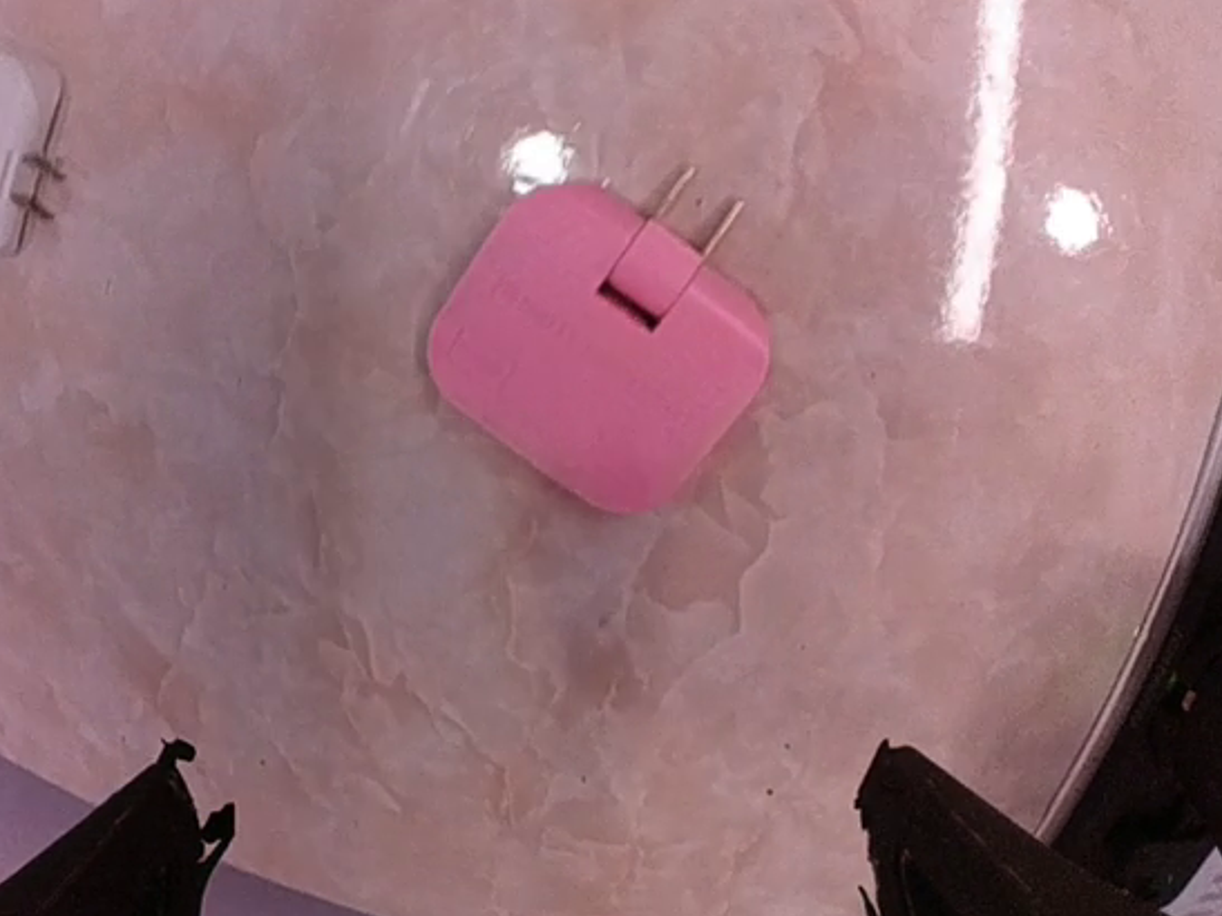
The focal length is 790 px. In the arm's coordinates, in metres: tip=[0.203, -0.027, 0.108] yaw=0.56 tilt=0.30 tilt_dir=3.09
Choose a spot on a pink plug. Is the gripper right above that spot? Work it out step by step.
Pink plug: pixel (599, 345)
Where the gripper would land: (630, 509)
Error right in the picture ~ -0.005 m
Error up in the picture ~ 0.043 m
Picture right, in the arm's axes = (cos(yaw), sin(yaw)) = (cos(0.56), sin(0.56)) = (0.847, 0.531)
Picture up, in the arm's axes = (-sin(yaw), cos(yaw)) = (-0.531, 0.847)
Move = error right * picture right + error up * picture up = -0.005 * (0.847, 0.531) + 0.043 * (-0.531, 0.847) = (-0.027, 0.034) m
Target = tip + move = (0.203, -0.027) + (-0.027, 0.034) = (0.176, 0.007) m
Length of the move = sqrt((-0.027)**2 + 0.034**2) = 0.043 m
Lined up (within 0.02 m)? 0.043 >= 0.02, so no
